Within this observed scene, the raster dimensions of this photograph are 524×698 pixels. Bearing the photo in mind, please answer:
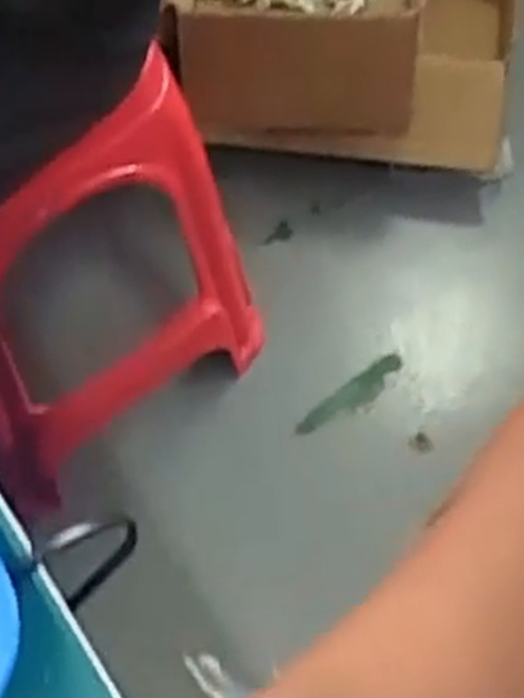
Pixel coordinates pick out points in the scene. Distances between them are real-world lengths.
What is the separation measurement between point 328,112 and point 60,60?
0.61m

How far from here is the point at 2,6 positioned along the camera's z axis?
688mm

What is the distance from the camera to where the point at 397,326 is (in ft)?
4.44

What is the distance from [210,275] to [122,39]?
1.231ft

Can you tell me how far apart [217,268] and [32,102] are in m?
0.40

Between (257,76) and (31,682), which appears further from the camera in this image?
(257,76)

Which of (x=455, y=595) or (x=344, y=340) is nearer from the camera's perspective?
(x=455, y=595)

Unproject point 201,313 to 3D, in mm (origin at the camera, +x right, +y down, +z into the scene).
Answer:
(-62, -38, 1132)

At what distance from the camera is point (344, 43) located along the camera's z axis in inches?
49.03

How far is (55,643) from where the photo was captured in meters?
0.36

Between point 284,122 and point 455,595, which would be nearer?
point 455,595

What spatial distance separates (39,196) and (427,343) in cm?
63.4

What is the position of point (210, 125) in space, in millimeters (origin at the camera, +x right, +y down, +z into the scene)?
(-60, -266, 1289)

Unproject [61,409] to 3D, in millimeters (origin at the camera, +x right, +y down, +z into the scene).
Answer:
(-188, 55, 1057)

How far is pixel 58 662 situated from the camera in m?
0.35

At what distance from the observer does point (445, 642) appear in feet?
1.08

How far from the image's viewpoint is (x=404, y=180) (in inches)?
53.51

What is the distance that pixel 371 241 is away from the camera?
4.431ft

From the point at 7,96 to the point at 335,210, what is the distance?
26.14 inches

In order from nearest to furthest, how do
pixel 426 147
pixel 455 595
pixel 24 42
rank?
pixel 455 595 < pixel 24 42 < pixel 426 147

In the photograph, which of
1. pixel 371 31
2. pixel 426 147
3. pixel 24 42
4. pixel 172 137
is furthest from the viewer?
pixel 426 147

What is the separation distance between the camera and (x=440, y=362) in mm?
1369

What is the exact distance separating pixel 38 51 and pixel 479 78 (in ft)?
2.58
